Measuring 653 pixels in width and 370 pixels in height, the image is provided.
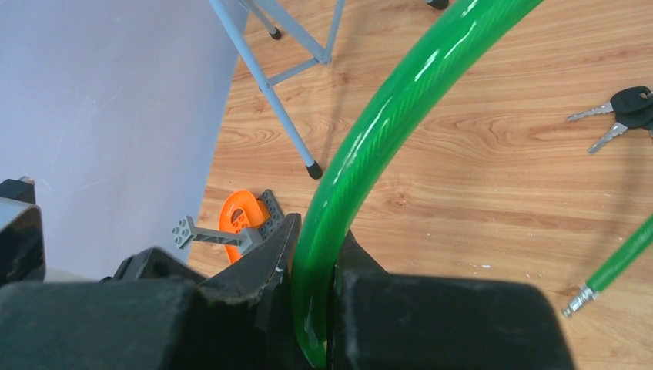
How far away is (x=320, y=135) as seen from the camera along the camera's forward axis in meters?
0.522

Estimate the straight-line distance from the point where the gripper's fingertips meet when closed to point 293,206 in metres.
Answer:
0.372

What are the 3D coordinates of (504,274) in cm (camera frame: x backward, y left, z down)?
(-33.6, -18.6, 9.4)

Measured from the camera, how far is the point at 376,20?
51.6 centimetres

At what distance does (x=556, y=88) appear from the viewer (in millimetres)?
352

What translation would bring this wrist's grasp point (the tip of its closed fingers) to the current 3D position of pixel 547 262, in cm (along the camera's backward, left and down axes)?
(-16.9, -22.5, 5.9)

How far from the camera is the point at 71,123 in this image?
1.704ft

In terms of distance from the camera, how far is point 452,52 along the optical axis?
0.066m

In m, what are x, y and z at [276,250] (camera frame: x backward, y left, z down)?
(-0.100, 0.014, 0.020)

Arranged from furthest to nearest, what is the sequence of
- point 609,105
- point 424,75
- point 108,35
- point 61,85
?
point 108,35 > point 61,85 > point 609,105 > point 424,75

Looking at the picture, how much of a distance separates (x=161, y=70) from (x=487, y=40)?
681 mm

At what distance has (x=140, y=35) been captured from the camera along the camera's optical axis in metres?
0.593

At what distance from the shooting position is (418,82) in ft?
0.224

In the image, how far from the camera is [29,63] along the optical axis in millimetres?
477

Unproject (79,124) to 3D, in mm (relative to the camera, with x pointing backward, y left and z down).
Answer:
(-528, 393, -95)

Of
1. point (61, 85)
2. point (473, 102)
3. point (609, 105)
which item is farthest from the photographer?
point (61, 85)

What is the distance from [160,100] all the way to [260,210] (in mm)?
310

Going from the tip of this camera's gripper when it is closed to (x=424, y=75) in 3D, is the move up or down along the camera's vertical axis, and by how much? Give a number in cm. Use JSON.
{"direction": "up", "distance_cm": 4.0}

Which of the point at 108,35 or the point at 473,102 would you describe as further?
the point at 108,35

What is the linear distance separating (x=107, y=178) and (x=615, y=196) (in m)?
0.693

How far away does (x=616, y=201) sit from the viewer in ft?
0.989

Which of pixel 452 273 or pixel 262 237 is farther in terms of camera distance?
pixel 262 237

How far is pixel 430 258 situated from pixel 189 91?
564 millimetres

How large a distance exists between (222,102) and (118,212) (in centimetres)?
30.8

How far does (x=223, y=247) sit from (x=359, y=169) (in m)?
0.553

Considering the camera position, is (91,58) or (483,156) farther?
(91,58)

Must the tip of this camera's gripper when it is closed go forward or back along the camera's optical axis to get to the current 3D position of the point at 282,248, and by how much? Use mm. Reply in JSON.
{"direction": "back", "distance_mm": 48}
